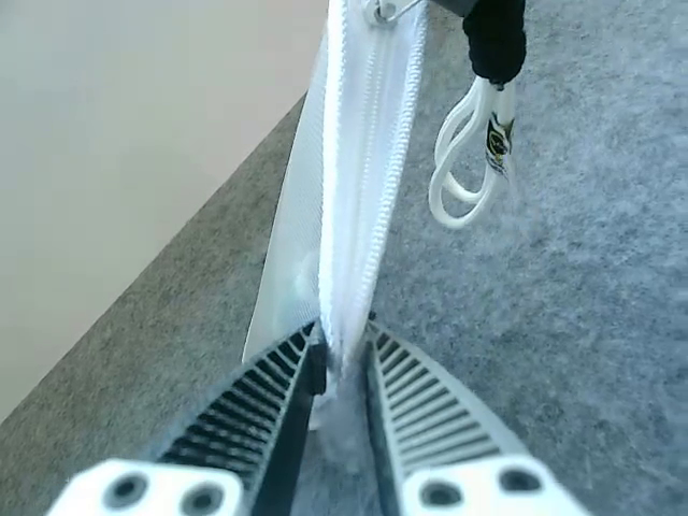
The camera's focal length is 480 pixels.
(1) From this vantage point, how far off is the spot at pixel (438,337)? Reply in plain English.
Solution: From where the picture was taken, the spot at pixel (438,337) is about 24.6 centimetres away.
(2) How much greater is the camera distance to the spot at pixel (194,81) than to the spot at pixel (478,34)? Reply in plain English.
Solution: Relative to the camera, the spot at pixel (194,81) is deeper than the spot at pixel (478,34) by 28.6 centimetres.
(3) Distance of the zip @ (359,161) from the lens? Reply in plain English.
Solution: From where the picture was taken, the zip @ (359,161) is about 11.7 centimetres away.
